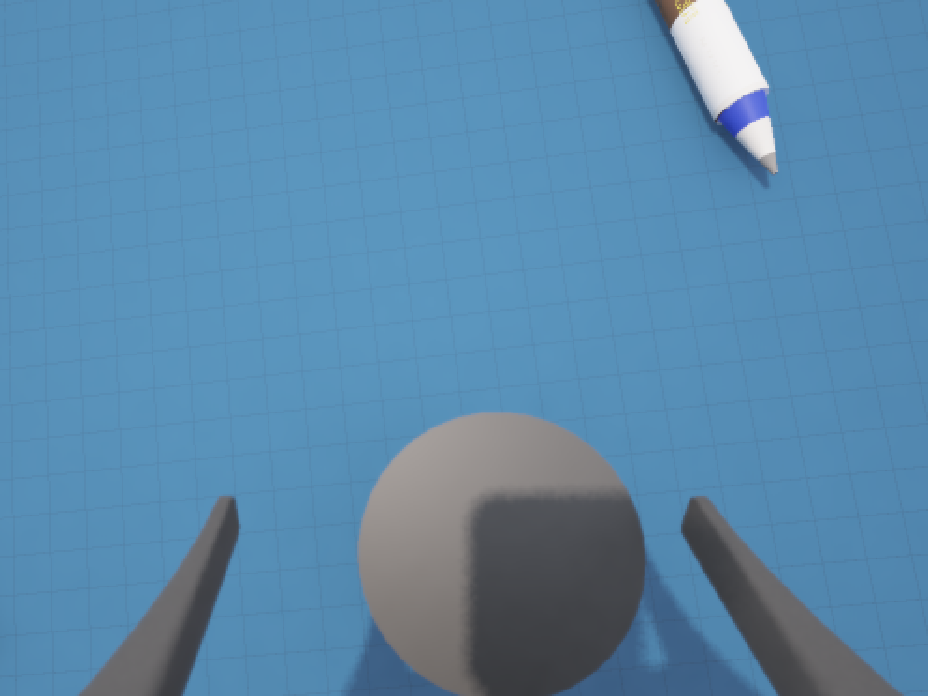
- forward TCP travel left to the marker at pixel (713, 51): 5.6 inches.
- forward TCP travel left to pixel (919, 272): 4.2 inches.
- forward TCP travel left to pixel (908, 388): 3.3 inches.
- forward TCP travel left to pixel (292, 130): 6.1 inches.
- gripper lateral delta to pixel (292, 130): Left by 1.9 inches.
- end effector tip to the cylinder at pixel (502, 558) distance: 0.6 inches.
